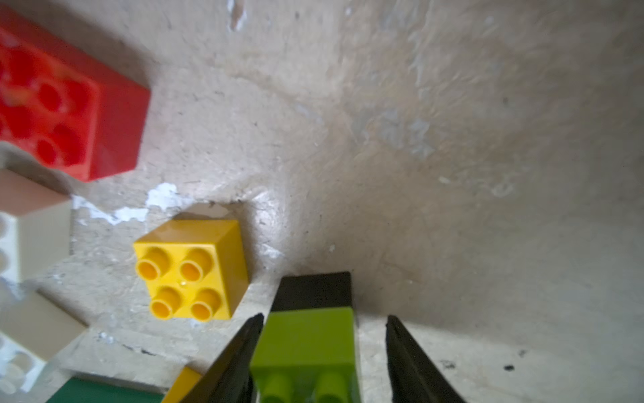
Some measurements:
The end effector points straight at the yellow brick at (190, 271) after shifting 4.7 cm left and 3.1 cm up.
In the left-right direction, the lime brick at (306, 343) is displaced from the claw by 0.5 cm left.
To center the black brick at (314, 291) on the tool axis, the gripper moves 0.3 cm left and 1.6 cm up.
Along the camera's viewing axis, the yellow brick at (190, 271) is 8.1 cm out.
